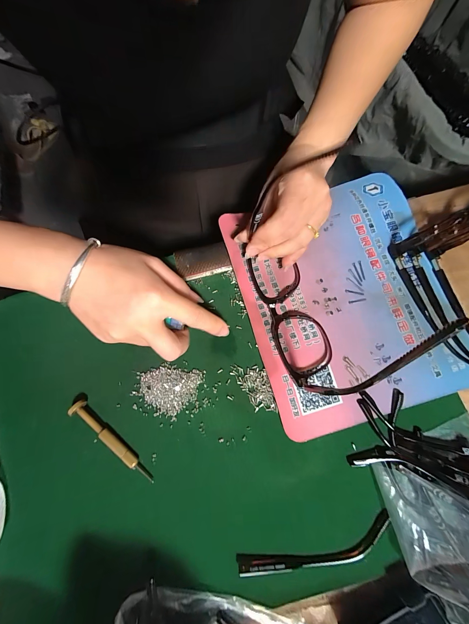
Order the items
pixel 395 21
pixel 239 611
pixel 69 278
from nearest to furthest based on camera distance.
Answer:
pixel 69 278, pixel 239 611, pixel 395 21

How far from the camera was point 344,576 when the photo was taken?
0.693 ft

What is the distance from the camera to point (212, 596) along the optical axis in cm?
20.3

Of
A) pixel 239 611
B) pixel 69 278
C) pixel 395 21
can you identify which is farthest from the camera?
pixel 395 21

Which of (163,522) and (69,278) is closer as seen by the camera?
(69,278)

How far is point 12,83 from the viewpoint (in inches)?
61.27

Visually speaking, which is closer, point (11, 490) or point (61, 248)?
point (61, 248)

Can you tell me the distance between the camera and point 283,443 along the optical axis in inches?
9.03

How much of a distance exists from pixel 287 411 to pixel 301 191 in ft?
0.614

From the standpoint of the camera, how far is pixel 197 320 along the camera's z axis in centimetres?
21.1

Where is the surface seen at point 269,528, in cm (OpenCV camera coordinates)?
(2.9, 18.3, 21.5)

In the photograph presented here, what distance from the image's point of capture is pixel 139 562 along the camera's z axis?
204 millimetres

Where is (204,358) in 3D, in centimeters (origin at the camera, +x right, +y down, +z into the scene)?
(-2.8, 4.4, 24.5)

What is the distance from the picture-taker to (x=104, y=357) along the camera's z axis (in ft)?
0.811

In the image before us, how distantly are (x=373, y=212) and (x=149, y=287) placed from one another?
243mm

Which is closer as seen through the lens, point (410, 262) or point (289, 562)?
point (289, 562)

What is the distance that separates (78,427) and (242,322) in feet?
0.583

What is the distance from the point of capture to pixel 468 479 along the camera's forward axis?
21.0 centimetres

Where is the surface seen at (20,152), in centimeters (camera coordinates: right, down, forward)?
(-102.9, -76.8, 122.9)

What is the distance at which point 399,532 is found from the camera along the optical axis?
0.203 meters

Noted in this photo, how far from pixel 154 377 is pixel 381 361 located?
0.214m

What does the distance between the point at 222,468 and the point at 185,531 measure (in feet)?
0.181
